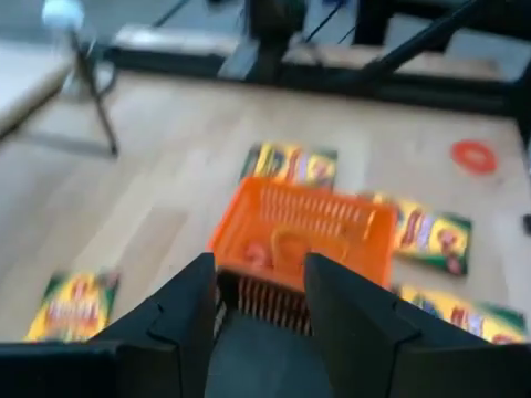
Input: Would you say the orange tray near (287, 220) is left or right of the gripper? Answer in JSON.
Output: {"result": "right"}
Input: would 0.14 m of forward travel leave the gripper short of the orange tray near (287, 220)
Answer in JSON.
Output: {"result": true}
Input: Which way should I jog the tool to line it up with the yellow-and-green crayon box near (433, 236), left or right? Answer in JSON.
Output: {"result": "right"}
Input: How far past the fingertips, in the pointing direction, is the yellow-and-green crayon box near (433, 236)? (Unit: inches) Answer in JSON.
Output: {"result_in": 9.1}
